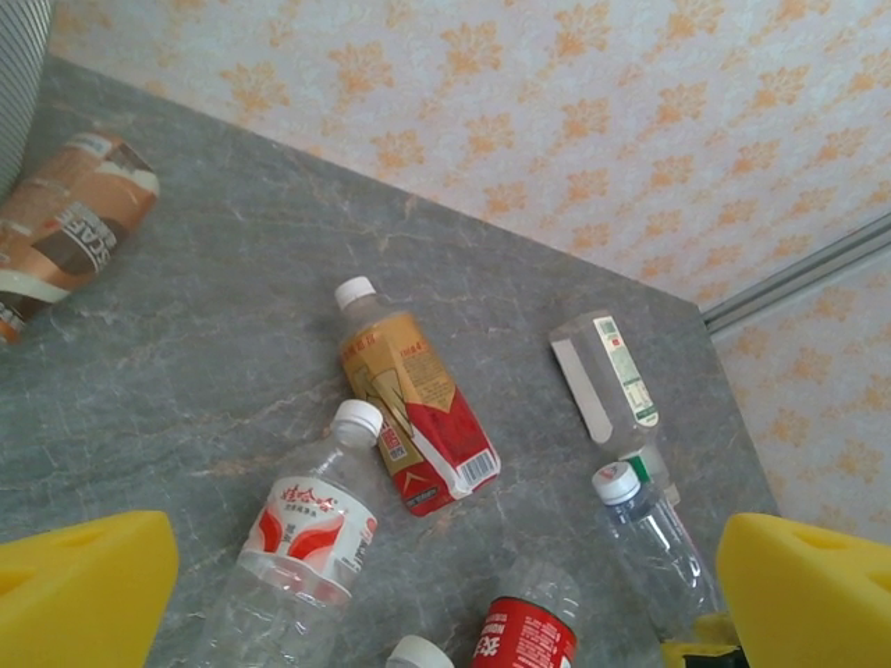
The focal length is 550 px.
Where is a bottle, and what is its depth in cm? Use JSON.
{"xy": [280, 608], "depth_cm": 28.0}
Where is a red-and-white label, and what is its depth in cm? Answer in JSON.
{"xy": [524, 636], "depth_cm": 35.2}
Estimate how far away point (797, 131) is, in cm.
58.3
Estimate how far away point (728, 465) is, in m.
0.71
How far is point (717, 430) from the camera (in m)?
0.73
